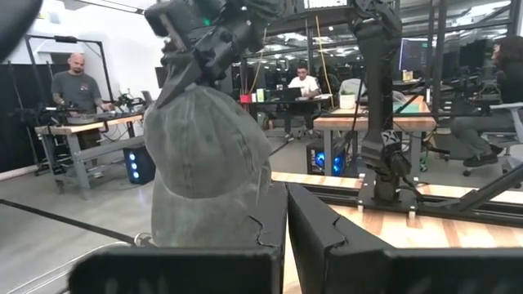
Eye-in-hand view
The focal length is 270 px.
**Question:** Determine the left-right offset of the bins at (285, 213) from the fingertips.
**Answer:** left: 0.3 cm

